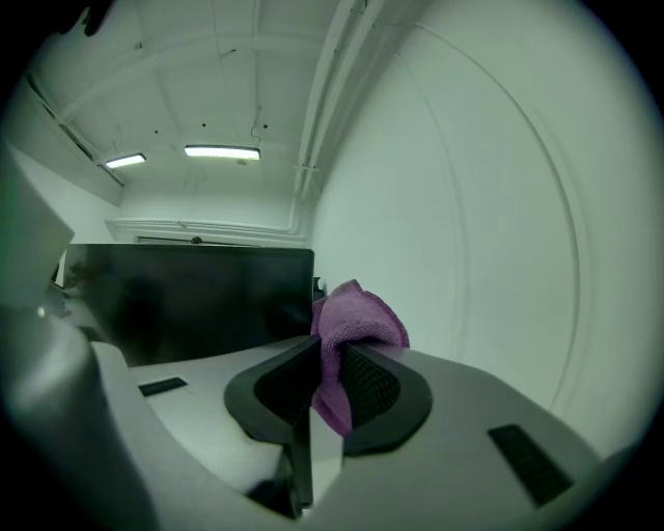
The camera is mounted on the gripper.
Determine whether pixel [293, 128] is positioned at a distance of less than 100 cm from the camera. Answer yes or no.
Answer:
no
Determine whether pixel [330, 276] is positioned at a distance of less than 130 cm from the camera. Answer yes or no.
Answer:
no
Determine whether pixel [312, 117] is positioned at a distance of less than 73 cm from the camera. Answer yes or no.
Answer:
no
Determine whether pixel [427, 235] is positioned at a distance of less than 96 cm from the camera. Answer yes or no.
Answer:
yes
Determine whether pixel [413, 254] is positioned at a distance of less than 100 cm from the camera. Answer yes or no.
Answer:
yes
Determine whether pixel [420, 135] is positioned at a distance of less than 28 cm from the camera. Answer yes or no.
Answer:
no
